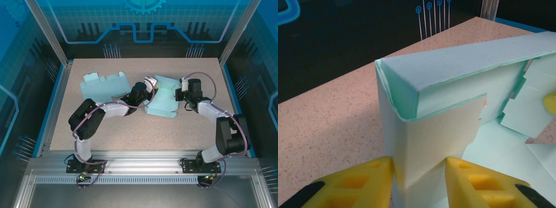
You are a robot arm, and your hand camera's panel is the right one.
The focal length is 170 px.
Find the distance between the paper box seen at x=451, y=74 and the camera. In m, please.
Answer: Roughly 0.066 m.
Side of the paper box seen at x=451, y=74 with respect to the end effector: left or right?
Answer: My answer: right.
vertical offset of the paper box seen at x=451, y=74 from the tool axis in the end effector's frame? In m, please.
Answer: 0.053 m up relative to the gripper axis.
